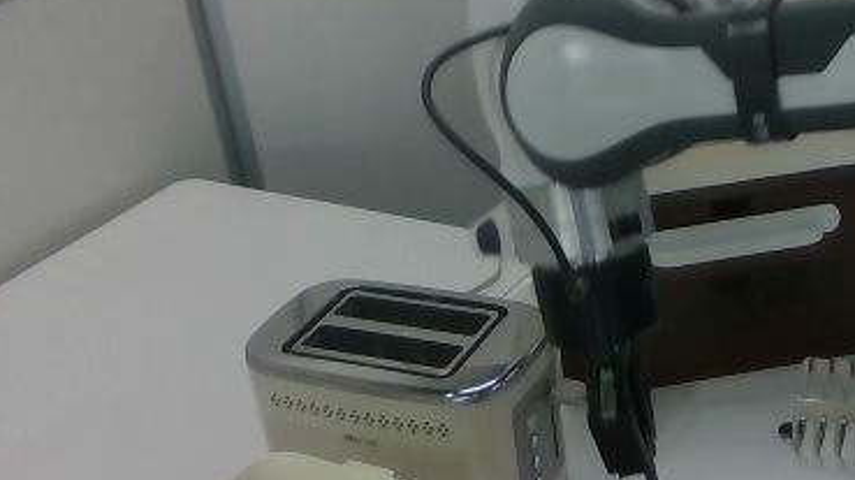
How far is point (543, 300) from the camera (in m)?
0.86
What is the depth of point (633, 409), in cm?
87.4
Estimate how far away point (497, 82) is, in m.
0.72
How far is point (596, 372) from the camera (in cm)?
85.7
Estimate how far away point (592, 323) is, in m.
0.85
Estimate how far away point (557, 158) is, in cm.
71.2
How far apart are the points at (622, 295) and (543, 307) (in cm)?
5.2
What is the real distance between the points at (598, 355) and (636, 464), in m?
0.07
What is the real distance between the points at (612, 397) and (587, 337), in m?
0.04
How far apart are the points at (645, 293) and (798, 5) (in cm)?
24.9
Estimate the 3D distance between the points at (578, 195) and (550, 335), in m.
0.10
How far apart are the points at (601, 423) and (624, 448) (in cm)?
2.8
